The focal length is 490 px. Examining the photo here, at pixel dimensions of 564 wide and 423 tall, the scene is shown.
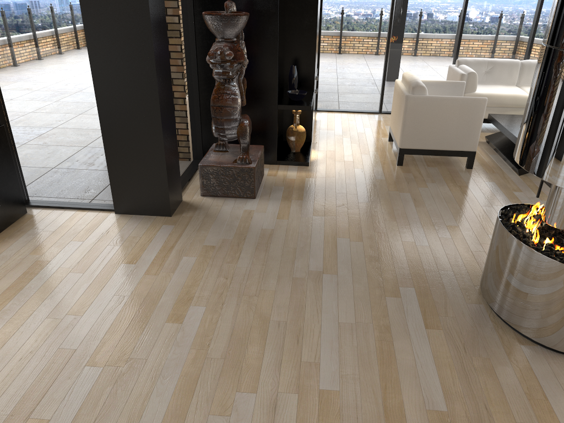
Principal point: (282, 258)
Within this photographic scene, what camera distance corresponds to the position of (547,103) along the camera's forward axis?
236 cm

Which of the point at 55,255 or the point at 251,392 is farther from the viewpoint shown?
the point at 55,255

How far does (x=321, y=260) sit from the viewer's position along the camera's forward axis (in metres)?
3.49

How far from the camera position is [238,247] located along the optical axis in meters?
3.64

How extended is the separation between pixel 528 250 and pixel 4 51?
12.6 feet

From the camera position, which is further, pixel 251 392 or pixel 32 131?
pixel 32 131

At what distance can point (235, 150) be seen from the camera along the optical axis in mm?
4698

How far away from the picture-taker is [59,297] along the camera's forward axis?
119 inches

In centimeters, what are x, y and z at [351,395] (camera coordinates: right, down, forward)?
(33, 67, 235)

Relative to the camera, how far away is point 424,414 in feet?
7.41

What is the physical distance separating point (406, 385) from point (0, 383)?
200 centimetres

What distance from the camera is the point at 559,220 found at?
2583 mm

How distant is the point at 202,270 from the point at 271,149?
2.28 m

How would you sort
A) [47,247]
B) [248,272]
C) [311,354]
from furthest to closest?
1. [47,247]
2. [248,272]
3. [311,354]

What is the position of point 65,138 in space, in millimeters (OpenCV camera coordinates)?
(-1748, -967, 3932)

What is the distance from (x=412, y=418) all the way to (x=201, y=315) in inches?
51.9

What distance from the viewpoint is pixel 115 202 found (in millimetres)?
4061

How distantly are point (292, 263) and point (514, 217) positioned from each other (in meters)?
1.44

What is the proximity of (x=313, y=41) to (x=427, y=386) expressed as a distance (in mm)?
4235

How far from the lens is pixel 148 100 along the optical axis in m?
3.62

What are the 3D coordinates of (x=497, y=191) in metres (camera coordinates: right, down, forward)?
(2.09, -0.64, 4.70)

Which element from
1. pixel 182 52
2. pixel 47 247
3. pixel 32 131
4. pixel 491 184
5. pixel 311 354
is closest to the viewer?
pixel 311 354

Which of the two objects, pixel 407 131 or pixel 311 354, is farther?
pixel 407 131
